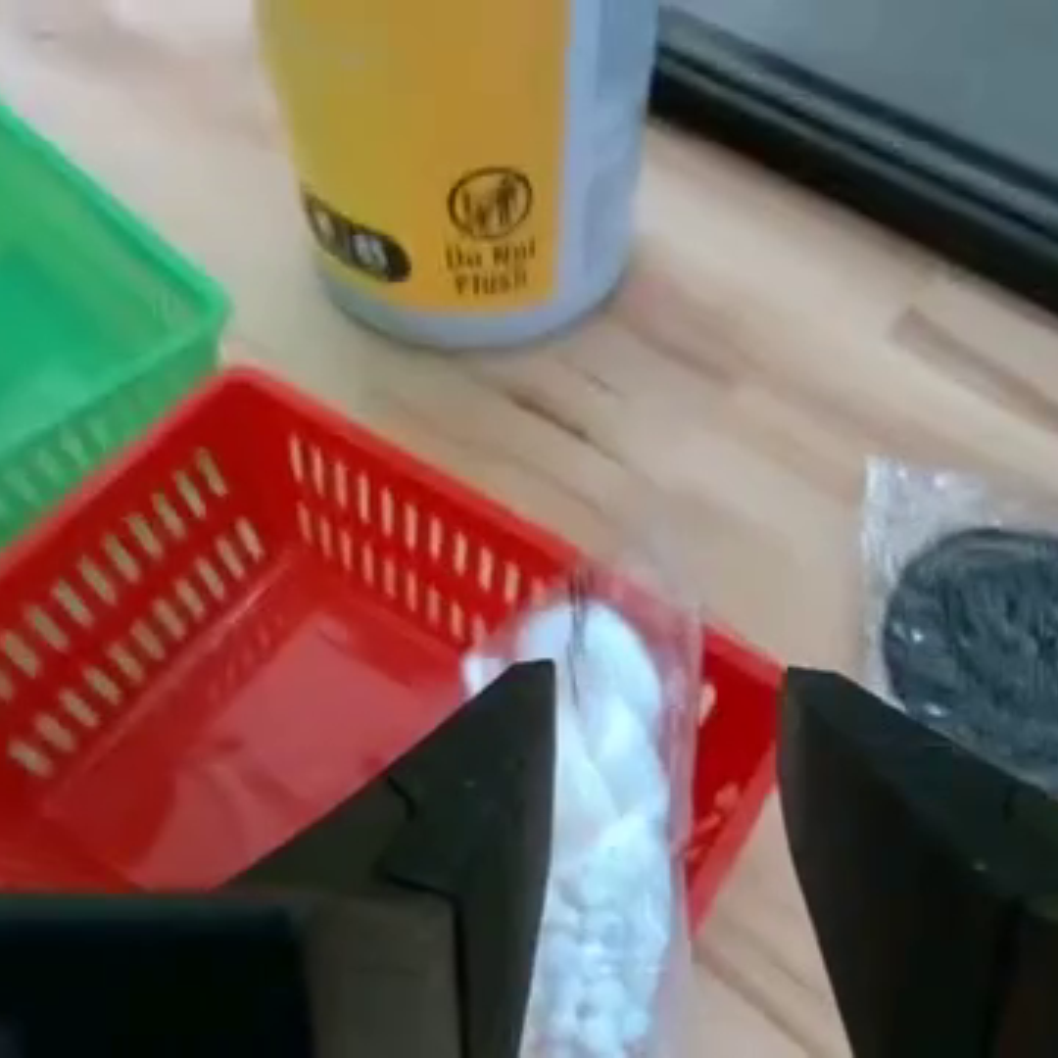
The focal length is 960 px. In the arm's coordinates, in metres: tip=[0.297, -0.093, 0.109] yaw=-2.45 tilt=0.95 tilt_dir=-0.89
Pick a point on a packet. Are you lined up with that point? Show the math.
Packet: pixel (662, 794)
Where the gripper would land if lowered straight down: (635, 825)
Error right in the picture ≈ 0.005 m
Error up in the picture ≈ 0.006 m
Picture right, in the arm's axes = (cos(yaw), sin(yaw)) = (cos(-2.45), sin(-2.45)) = (-0.770, -0.638)
Picture up, in the arm's axes = (-sin(yaw), cos(yaw)) = (0.638, -0.770)
Move = error right * picture right + error up * picture up = 0.005 * (-0.770, -0.638) + 0.006 * (0.638, -0.770) = (0.000, -0.008) m
Target = tip + move = (0.297, -0.093) + (0.000, -0.008) = (0.297, -0.101) m
Length of the move = sqrt(0.000^2 + (-0.008)^2) = 0.008 m
Lined up (within 0.02 m)? 0.008 < 0.02, so yes
